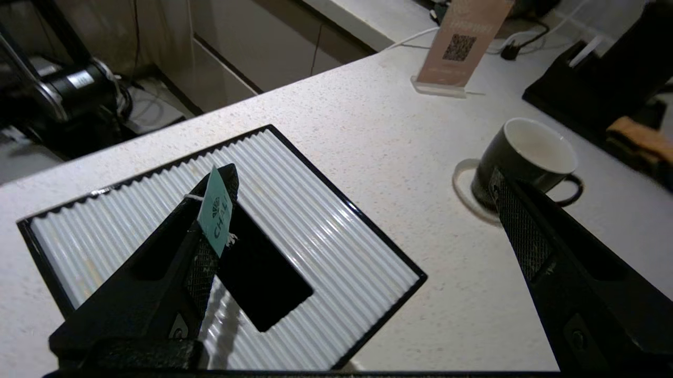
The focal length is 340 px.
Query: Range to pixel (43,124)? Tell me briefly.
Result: The depth is 1081 mm.
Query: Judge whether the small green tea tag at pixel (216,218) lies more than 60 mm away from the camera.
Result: Yes
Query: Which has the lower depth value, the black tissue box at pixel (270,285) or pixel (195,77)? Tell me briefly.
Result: Should be the black tissue box at pixel (270,285).
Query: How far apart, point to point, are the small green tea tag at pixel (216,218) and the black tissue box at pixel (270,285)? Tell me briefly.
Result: approx 57 mm
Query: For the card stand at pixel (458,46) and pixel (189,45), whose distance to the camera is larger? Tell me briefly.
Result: Pixel (189,45), I'd say.
